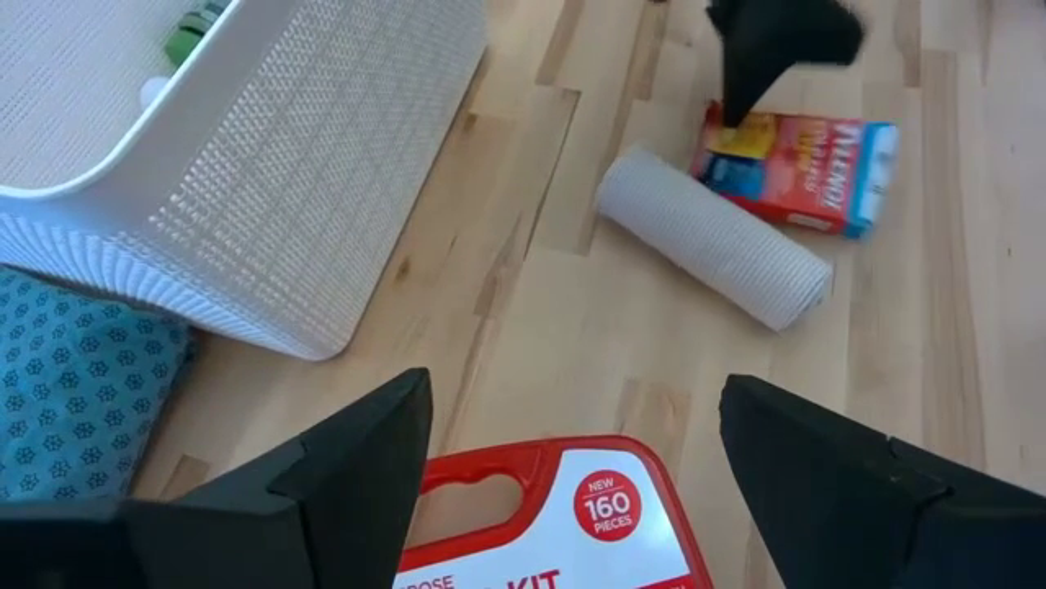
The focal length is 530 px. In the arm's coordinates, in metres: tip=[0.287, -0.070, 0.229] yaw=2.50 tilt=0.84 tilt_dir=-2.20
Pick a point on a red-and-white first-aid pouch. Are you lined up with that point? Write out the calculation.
Red-and-white first-aid pouch: at (597, 532)
Spot straight below the gripper: (553, 500)
Gap right in the picture ≈ 0.021 m
Gap up in the picture ≈ -0.014 m
Picture right, in the arm's axes = (cos(yaw), sin(yaw)) = (cos(2.50), sin(2.50)) = (-0.801, 0.598)
Picture up, in the arm's axes = (-sin(yaw), cos(yaw)) = (-0.598, -0.801)
Move = gap right * picture right + gap up * picture up = 0.021 * (-0.801, 0.598) + (-0.014) * (-0.598, -0.801) = (-0.008, 0.024) m
Target = tip + move = (0.287, -0.070) + (-0.008, 0.024) = (0.279, -0.046) m
Distance to move = sqrt((-0.008)^2 + 0.024^2) = 0.025 m
Lined up (within 0.02 m)? 0.025 >= 0.02, so no
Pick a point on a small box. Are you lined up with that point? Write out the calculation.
Small box: at (801, 169)
Spot straight below the gripper: (553, 500)
Gap right in the picture ≈ 0.186 m
Gap up in the picture ≈ 0.230 m
Picture right, in the arm's axes = (cos(yaw), sin(yaw)) = (cos(2.50), sin(2.50)) = (-0.801, 0.598)
Picture up, in the arm's axes = (-sin(yaw), cos(yaw)) = (-0.598, -0.801)
Move = gap right * picture right + gap up * picture up = 0.186 * (-0.801, 0.598) + 0.230 * (-0.598, -0.801) = (-0.287, -0.073) m
Target = tip + move = (0.287, -0.070) + (-0.287, -0.073) = (0.000, -0.143) m
Distance to move = sqrt((-0.287)^2 + (-0.073)^2) = 0.296 m
Lined up (within 0.02 m)? 0.296 >= 0.02, so no
